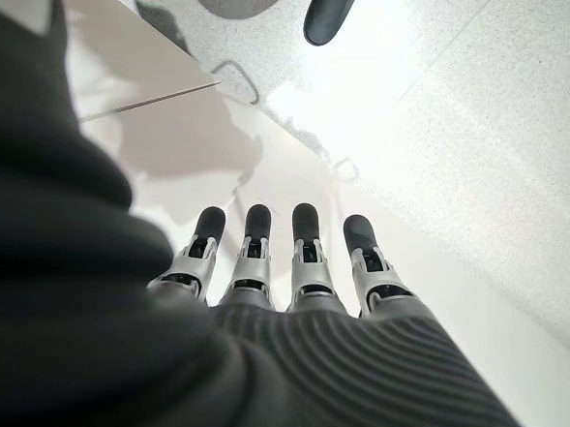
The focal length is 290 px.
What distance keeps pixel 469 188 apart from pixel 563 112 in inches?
8.17

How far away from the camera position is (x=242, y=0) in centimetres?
51.6

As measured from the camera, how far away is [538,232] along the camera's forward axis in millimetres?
720

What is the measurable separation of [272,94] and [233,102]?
0.13m

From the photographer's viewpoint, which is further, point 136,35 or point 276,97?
point 276,97

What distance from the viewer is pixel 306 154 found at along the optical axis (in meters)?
0.54

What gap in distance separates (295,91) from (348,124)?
0.13 metres

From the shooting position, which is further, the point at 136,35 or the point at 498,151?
the point at 498,151

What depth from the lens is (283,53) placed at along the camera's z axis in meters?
0.56

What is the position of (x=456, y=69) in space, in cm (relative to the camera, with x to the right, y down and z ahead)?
(31.8, -26.9, 57.1)

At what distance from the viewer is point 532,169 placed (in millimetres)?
654

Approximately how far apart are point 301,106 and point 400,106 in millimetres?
196

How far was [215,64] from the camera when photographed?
56.4cm

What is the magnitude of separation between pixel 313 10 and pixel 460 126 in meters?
0.37

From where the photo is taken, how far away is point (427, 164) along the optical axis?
0.66 metres

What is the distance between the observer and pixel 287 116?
61.2 cm

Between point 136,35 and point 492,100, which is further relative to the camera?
point 492,100

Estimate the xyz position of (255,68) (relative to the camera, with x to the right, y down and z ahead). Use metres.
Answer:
(-0.060, -0.286, 0.568)

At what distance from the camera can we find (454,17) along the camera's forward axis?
0.53 metres

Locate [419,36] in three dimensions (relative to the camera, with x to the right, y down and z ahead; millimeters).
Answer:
(241, -319, 546)

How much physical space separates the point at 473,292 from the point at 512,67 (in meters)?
0.43
